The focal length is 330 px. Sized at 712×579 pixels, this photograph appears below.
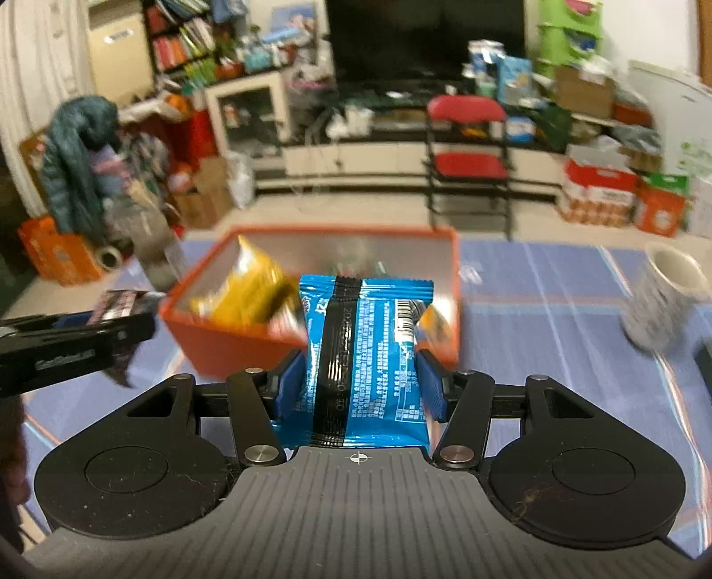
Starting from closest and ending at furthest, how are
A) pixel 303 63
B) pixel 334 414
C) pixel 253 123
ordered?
pixel 334 414
pixel 303 63
pixel 253 123

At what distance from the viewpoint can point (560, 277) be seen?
1.400 ft

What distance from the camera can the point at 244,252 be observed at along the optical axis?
0.327m

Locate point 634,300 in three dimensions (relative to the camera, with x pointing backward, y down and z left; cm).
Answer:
(-30.3, 2.5, -32.7)

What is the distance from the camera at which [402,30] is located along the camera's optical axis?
1308 millimetres

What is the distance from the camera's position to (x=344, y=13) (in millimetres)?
1298

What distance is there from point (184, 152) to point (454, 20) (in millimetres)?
1590

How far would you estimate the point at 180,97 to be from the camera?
1424mm

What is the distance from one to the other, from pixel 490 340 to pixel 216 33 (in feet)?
7.115

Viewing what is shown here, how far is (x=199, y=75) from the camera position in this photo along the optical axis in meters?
1.600

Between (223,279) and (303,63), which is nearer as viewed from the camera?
(223,279)

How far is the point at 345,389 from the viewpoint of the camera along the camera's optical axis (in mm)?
120

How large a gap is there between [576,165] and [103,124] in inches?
80.42

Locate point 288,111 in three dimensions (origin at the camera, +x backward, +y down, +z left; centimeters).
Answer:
(-152.0, -86.2, 38.7)

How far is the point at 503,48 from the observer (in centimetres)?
122.4

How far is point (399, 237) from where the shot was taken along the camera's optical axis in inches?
14.62

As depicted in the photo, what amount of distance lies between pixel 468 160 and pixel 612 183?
0.677 meters

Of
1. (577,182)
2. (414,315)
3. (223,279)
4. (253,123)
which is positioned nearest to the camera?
(414,315)

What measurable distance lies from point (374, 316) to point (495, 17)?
173.6 cm

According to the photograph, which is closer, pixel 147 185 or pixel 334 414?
pixel 334 414

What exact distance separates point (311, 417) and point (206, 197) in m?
1.567

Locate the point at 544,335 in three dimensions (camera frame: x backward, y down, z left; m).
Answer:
(-0.352, 0.066, -0.216)

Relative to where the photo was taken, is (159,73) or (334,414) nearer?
(334,414)
